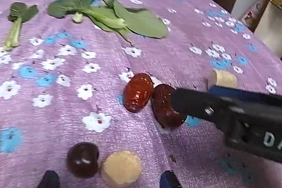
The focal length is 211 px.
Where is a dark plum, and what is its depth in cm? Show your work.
Position in the image: (83, 160)
Edge pixels: (82, 142), (82, 178)
Span in the image = 178 − 142 = 36 px
Real span ≈ 2.8 cm
Depth = focal length × real span / span in the image = 211 × 2.8 / 36 = 16.4 cm
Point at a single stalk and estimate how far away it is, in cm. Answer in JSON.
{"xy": [15, 26], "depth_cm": 28.1}
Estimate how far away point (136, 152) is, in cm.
18.3
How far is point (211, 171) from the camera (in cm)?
18.0
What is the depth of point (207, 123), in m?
0.22
